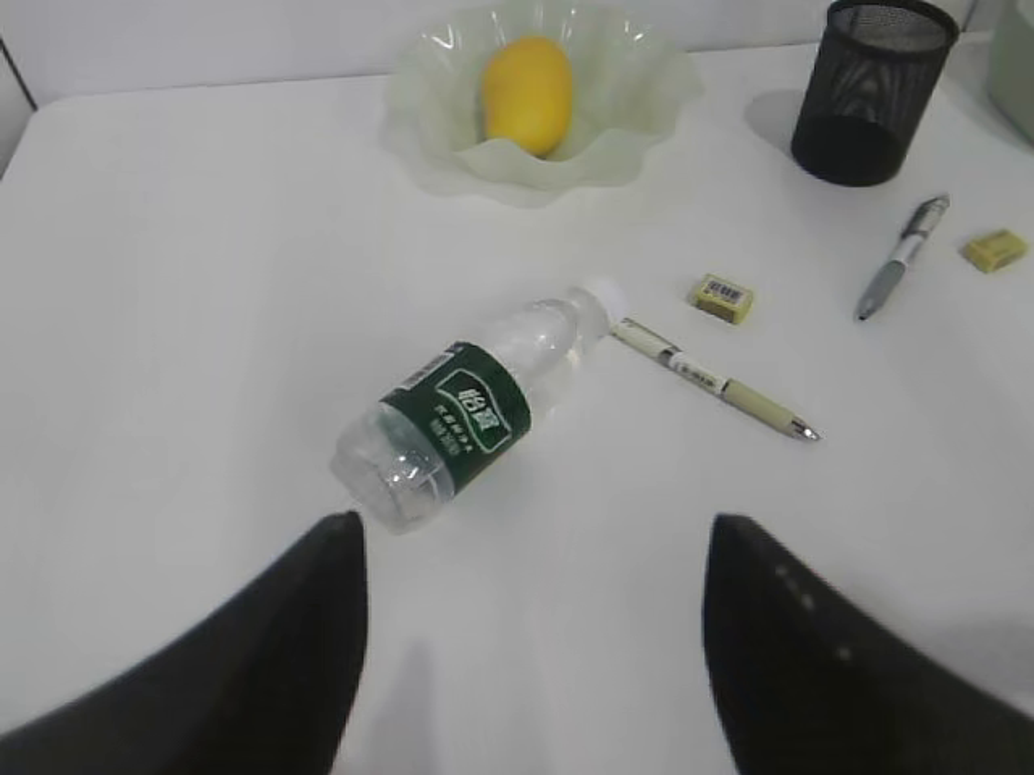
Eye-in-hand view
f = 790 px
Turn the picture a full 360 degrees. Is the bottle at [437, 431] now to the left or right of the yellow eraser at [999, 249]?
left
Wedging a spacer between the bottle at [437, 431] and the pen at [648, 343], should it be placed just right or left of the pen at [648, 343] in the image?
left
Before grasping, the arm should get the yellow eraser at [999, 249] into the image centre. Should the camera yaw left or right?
right
